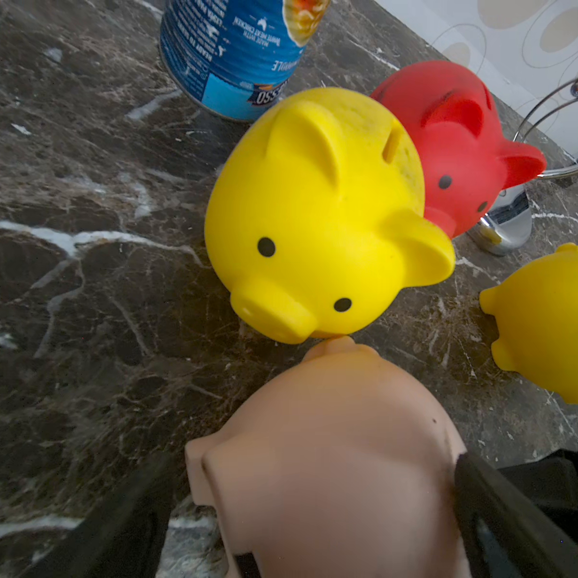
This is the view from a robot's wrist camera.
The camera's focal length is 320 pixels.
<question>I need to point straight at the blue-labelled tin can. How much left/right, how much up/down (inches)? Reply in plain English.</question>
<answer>1.7 in to the left and 4.7 in up to line up with the blue-labelled tin can.</answer>
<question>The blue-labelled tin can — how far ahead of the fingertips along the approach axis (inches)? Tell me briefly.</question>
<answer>6.0 in along the approach axis.</answer>
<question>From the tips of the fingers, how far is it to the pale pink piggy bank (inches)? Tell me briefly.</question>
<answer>About 0.5 in straight-line.</answer>
